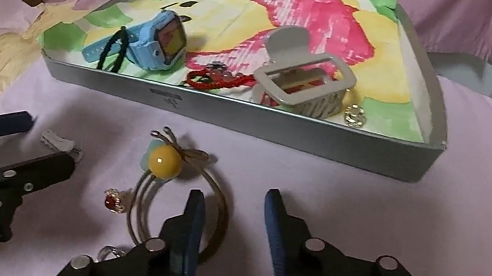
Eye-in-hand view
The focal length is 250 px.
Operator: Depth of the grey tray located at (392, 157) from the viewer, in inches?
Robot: It's 4.4 inches away.
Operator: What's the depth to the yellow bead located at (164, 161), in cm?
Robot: 12.3 centimeters or so.
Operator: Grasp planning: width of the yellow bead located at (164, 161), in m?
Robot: Probably around 0.018 meters.
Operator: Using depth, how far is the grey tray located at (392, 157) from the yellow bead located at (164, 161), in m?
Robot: Estimated: 0.119 meters.
